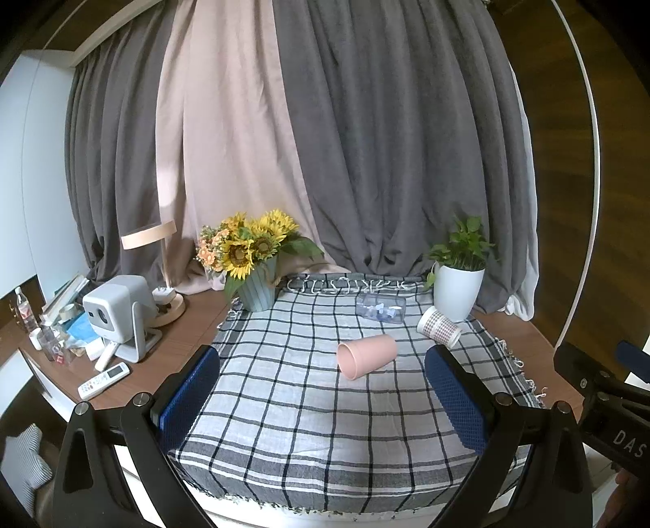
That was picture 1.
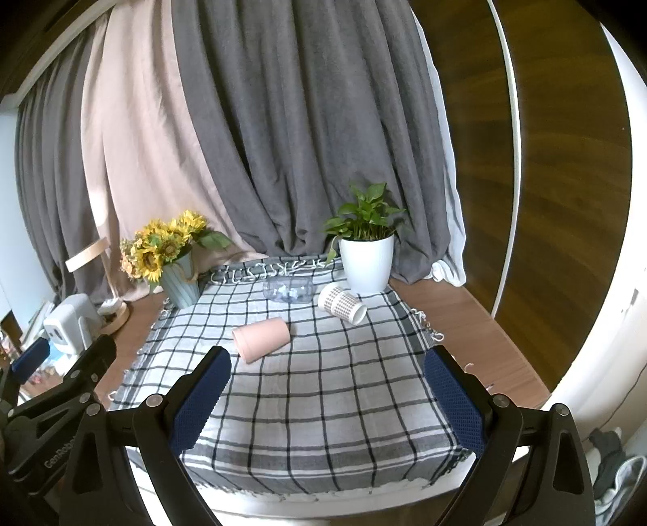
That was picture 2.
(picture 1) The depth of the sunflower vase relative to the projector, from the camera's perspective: farther.
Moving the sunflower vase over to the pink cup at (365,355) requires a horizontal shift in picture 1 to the right.
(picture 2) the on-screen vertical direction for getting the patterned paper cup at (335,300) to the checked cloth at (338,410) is down
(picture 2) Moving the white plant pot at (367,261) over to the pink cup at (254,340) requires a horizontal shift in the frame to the left.
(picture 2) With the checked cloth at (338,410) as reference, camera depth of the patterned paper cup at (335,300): farther.
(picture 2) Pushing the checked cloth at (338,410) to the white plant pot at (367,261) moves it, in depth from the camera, farther
